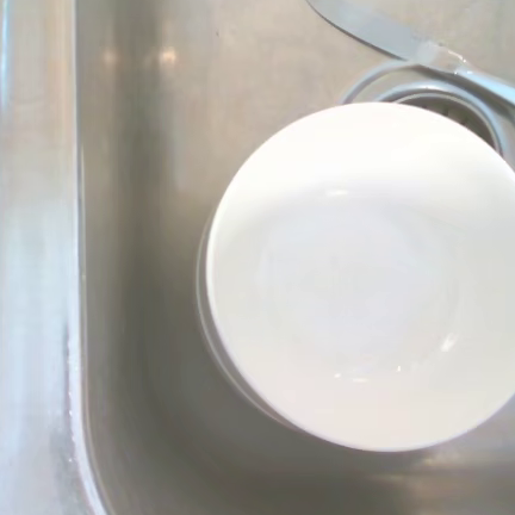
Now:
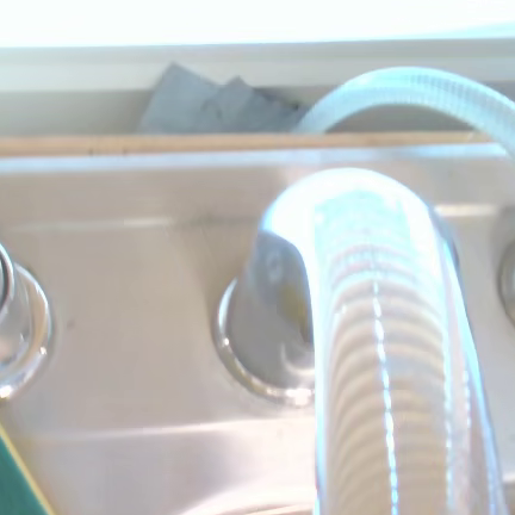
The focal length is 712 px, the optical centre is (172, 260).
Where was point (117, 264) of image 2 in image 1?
out of view
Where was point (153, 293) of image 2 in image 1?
out of view
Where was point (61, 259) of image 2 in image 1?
out of view
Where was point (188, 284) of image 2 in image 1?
out of view
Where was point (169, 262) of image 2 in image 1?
out of view
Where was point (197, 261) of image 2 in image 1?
out of view
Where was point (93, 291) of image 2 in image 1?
out of view
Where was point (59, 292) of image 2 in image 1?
out of view
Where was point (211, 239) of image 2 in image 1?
out of view
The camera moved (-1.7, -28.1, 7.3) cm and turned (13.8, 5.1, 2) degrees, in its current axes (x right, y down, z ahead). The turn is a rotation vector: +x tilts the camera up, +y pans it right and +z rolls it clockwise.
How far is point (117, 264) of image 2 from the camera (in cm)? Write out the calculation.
In image 1: out of view, so can't triangulate
Estimated depth: about 32.0 cm
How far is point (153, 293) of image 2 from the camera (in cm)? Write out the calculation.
In image 1: out of view, so can't triangulate
Estimated depth: about 31.6 cm
